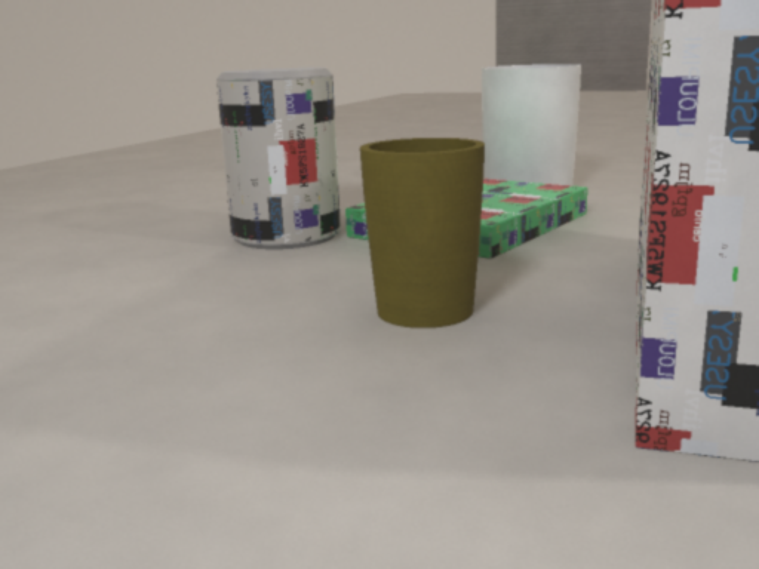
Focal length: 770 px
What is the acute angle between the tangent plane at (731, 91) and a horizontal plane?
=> Approximately 90°
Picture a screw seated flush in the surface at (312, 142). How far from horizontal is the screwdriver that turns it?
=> Approximately 0°
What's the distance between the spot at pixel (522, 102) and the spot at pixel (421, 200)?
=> Approximately 30.0 cm
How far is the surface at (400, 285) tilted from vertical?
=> Approximately 5°
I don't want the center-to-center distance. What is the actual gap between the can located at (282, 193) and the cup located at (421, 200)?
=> Approximately 11.8 cm
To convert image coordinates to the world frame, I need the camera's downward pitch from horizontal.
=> Approximately 17°
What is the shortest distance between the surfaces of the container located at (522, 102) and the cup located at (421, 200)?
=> Approximately 24.5 cm
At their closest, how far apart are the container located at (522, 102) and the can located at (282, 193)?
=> Approximately 15.4 cm
